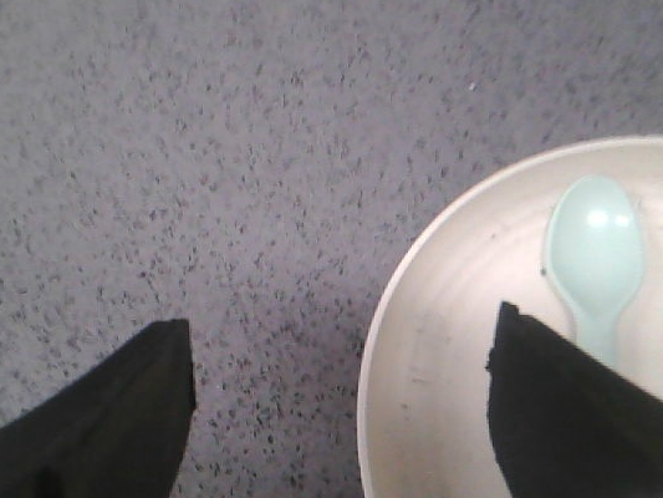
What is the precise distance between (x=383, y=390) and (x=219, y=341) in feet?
0.234

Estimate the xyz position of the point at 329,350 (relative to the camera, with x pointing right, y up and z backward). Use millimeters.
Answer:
(-1, -38, -235)

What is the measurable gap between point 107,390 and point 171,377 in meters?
0.017

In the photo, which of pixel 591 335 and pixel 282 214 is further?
pixel 282 214

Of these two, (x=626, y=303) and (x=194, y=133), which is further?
(x=194, y=133)

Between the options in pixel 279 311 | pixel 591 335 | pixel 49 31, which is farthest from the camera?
pixel 49 31

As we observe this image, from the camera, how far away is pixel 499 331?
0.374 feet

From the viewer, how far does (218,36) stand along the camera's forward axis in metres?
0.304

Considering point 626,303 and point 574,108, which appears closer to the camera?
point 626,303

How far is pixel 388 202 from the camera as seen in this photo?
0.254 m

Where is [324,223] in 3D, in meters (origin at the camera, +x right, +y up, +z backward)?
(-0.003, 0.011, -0.255)

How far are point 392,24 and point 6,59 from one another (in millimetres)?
202

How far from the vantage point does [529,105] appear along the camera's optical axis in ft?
0.859

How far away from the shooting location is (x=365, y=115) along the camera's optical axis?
0.894ft

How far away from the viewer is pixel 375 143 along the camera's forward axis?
266 mm

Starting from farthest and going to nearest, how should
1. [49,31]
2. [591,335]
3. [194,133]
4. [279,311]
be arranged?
[49,31], [194,133], [279,311], [591,335]

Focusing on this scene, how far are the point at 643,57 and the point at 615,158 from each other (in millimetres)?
71

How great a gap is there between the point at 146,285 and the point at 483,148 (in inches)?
6.01

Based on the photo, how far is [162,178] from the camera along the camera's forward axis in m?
0.275

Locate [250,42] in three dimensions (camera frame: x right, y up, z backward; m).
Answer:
(-0.040, 0.103, -0.300)

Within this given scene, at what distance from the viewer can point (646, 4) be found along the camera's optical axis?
0.897ft

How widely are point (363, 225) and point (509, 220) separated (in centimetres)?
5.8

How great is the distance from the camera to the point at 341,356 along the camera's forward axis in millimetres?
233
